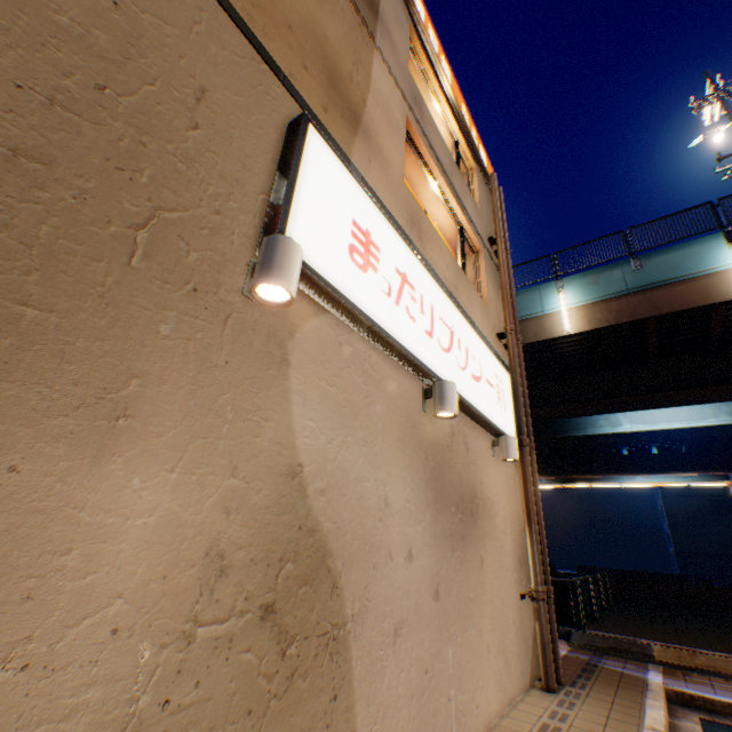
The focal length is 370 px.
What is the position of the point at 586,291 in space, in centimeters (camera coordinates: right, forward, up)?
(835, 1388, 284)

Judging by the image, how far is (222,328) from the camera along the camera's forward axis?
7.73ft

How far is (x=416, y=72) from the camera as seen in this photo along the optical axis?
26.8 feet

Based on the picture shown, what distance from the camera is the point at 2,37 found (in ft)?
5.53

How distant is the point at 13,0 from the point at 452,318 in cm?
480

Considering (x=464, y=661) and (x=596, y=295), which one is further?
(x=596, y=295)

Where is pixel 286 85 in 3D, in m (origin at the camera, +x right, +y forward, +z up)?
(-0.75, 3.47, 2.66)

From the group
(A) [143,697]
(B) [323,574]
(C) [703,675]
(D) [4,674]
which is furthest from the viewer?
(C) [703,675]

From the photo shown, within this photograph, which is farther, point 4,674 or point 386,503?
point 386,503

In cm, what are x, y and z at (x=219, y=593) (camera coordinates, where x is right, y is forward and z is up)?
(-81, 201, -125)

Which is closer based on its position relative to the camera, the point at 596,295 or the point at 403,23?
the point at 403,23

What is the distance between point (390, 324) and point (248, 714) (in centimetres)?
306

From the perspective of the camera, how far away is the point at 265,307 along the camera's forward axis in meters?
2.71

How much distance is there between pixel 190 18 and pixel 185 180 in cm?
135

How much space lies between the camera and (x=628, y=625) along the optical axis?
10609mm

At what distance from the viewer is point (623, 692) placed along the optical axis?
5.75 meters

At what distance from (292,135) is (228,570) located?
3340mm

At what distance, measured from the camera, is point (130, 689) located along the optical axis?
1610mm

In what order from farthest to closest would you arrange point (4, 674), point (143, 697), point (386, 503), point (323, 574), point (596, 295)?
point (596, 295), point (386, 503), point (323, 574), point (143, 697), point (4, 674)

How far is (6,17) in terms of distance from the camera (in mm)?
1712

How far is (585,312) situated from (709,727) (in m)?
11.5

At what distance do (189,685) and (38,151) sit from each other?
2664mm

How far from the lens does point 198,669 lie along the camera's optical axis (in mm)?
1851
